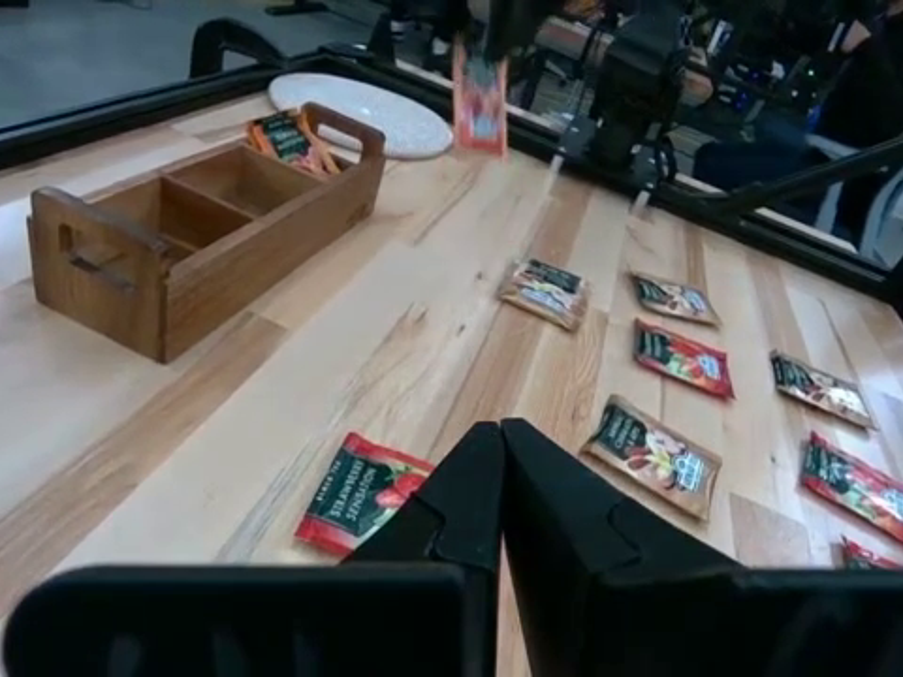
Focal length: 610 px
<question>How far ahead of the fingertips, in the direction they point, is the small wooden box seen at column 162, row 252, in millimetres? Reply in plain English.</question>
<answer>Along where the gripper points, the separation between its tips and the small wooden box seen at column 162, row 252 is 167 mm.</answer>
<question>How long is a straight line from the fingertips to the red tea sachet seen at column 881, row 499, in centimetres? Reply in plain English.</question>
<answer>The separation between the fingertips and the red tea sachet seen at column 881, row 499 measures 38.6 cm.</answer>
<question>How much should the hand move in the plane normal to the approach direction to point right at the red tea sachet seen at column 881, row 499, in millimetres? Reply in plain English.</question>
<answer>In the gripper's frame, pointing the fingers straight at the red tea sachet seen at column 881, row 499 calls for a shift of 263 mm right and 166 mm down.</answer>
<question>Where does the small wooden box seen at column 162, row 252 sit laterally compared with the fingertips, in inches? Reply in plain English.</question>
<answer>The left-right offset of the small wooden box seen at column 162, row 252 with respect to the end effector is 5.3 in left.</answer>
